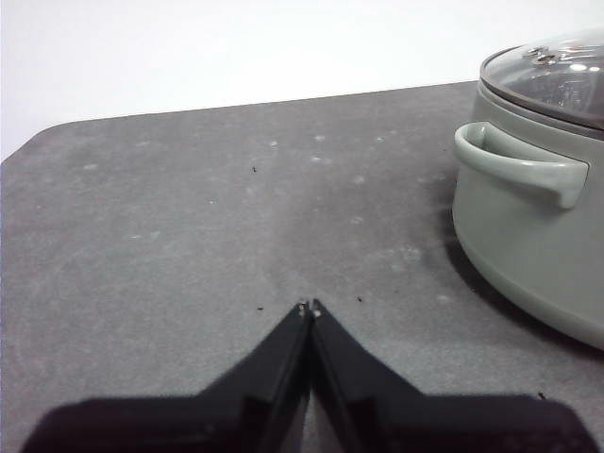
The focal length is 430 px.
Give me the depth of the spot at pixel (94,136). Roughly 0.653 m
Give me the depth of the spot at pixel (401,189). Roughly 0.446 m
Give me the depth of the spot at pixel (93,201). Roughly 0.467 m
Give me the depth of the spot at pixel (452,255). Roughly 0.347 m
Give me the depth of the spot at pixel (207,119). Roughly 0.690 m
